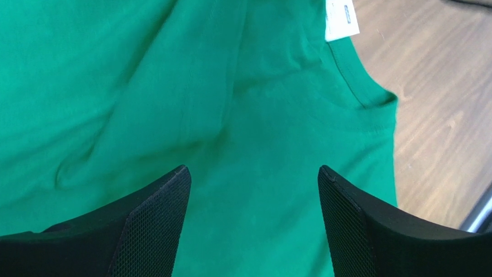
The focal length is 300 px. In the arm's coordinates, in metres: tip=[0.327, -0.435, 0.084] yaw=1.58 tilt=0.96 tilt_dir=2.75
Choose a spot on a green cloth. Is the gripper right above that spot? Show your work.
Green cloth: pixel (153, 68)
Where the gripper would land: (213, 161)
Offset right in the picture ≈ -0.039 m
Offset up in the picture ≈ 0.059 m
Picture right, in the arm's axes = (cos(yaw), sin(yaw)) = (cos(1.58), sin(1.58)) = (-0.009, 1.000)
Picture up, in the arm's axes = (-sin(yaw), cos(yaw)) = (-1.000, -0.009)
Move = offset right · picture right + offset up · picture up = -0.039 · (-0.009, 1.000) + 0.059 · (-1.000, -0.009) = (-0.059, -0.040) m
Goal = tip + move = (0.327, -0.435) + (-0.059, -0.040) = (0.268, -0.475) m
Distance to move = √((-0.059)² + (-0.040)²) = 0.071 m
Lined up (within 0.02 m)? 0.071 ≥ 0.02, so no
